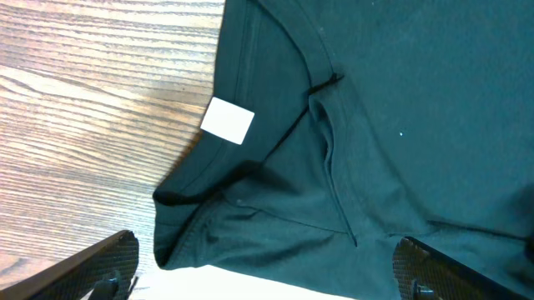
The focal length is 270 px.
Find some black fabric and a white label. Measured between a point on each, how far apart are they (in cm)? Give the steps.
Black fabric: at (382, 157), depth ≈ 23.9 cm
White label: at (227, 120), depth ≈ 21.7 cm
Difference across the image ≈ 13.7 cm
Depth difference = 23.9 - 21.7 = 2.2 cm
Distance = sqrt(difference across the image^2 + depth difference^2) = sqrt(13.7^2 + 2.2^2) = 13.9 cm
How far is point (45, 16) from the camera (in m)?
0.186
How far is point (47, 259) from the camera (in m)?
0.240
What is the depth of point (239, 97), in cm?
21.5
